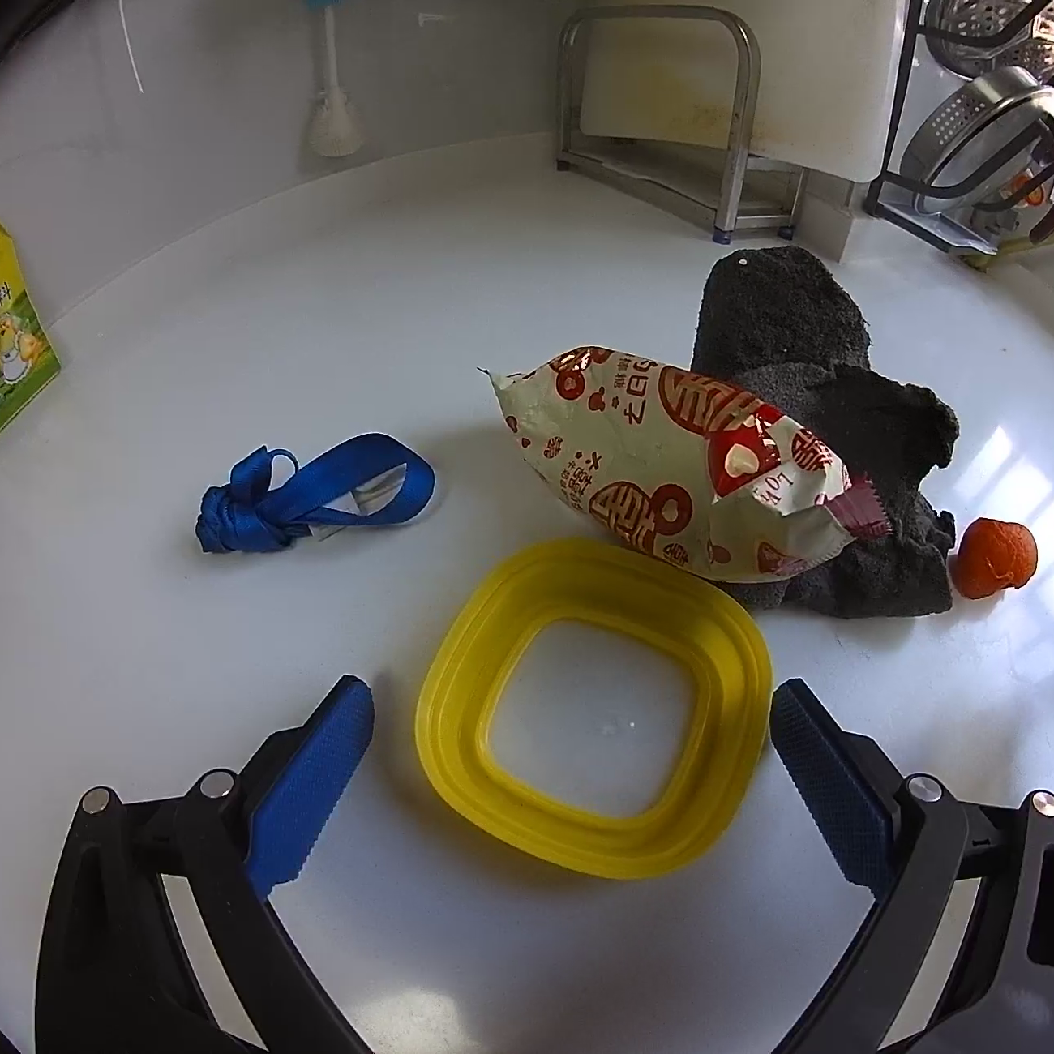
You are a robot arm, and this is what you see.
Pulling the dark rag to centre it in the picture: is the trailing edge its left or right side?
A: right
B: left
A
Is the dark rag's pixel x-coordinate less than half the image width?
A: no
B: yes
A
